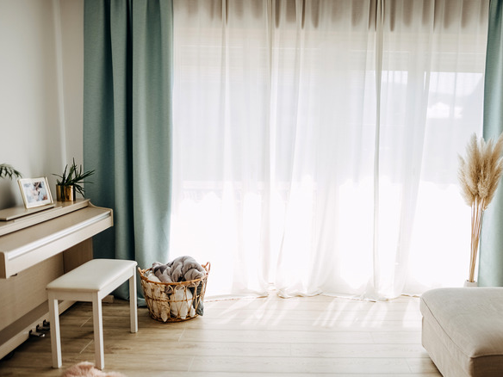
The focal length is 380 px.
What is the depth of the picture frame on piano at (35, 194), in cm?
244.3
